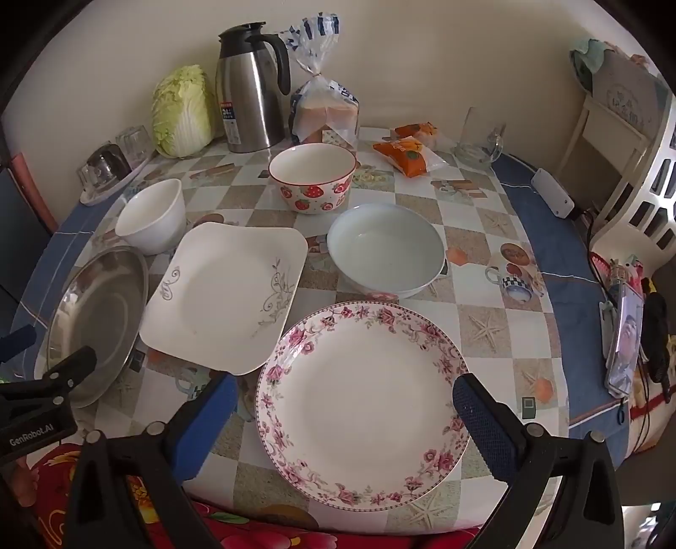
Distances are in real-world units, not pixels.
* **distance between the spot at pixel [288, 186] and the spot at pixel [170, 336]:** 215mm
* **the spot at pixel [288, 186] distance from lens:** 280mm
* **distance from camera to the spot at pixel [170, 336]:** 227mm
